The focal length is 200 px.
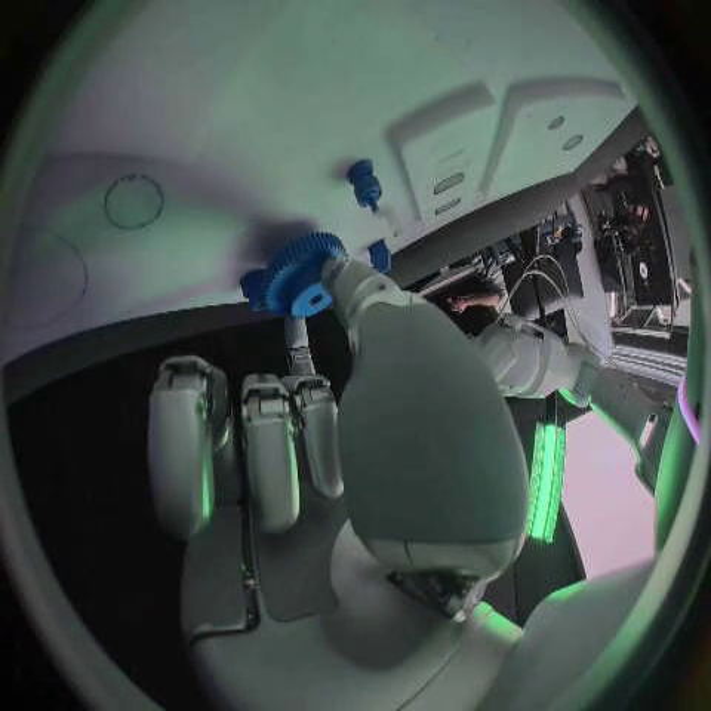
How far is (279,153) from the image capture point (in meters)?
0.062

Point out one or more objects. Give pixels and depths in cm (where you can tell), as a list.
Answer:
- gear [304,276]
- small blue peg [365,182]: 8.7 cm
- board [206,104]

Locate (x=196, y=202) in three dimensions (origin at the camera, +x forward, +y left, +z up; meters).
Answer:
(0.060, 0.064, 0.052)

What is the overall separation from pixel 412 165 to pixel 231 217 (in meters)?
0.097

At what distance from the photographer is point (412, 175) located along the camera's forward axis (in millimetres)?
96

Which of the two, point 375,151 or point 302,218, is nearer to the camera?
point 375,151

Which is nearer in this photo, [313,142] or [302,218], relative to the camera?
[313,142]

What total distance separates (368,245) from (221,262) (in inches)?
5.49

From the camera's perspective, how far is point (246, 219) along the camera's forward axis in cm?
8.8

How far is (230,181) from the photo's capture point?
0.062 metres

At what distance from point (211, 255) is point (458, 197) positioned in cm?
19.1

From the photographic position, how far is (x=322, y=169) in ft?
0.265

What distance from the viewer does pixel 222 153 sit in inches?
1.94

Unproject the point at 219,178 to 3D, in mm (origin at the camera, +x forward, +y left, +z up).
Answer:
(58, 51, 56)

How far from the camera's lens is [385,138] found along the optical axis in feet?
0.240

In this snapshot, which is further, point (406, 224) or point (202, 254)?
point (406, 224)

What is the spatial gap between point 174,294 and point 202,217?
0.063 m

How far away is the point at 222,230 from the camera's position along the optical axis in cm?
8.5
